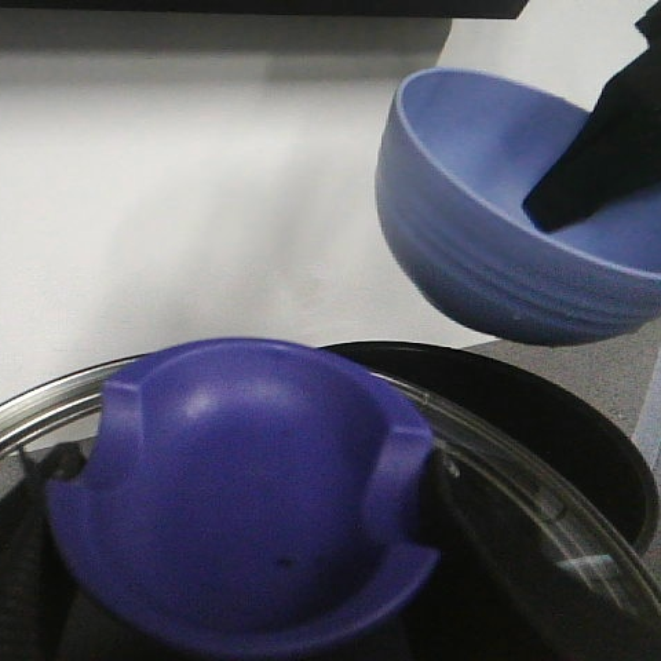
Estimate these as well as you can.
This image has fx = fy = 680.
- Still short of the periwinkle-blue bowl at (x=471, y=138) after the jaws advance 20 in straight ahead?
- no
